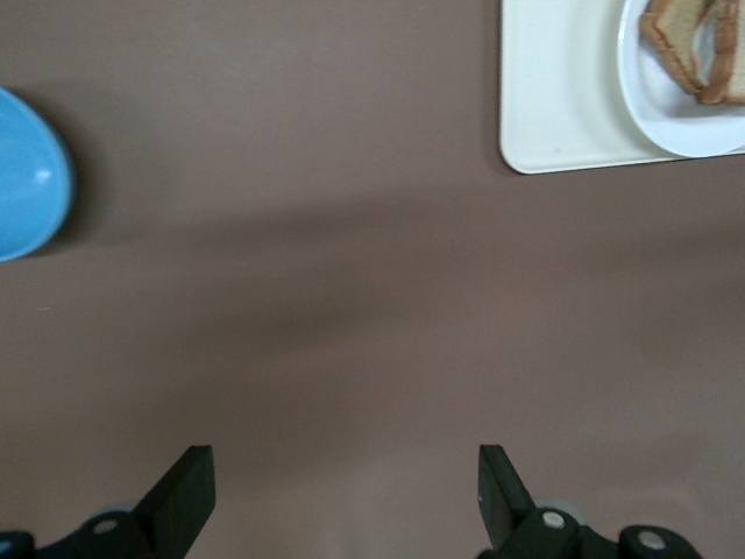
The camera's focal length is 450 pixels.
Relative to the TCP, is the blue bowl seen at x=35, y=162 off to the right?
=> No.
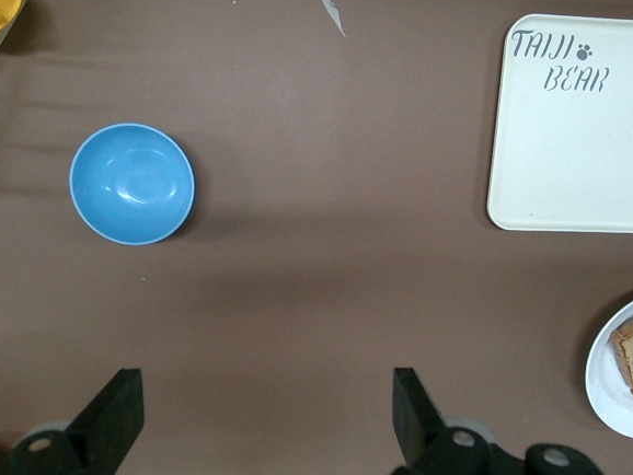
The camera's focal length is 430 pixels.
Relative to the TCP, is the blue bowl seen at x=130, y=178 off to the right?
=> No.
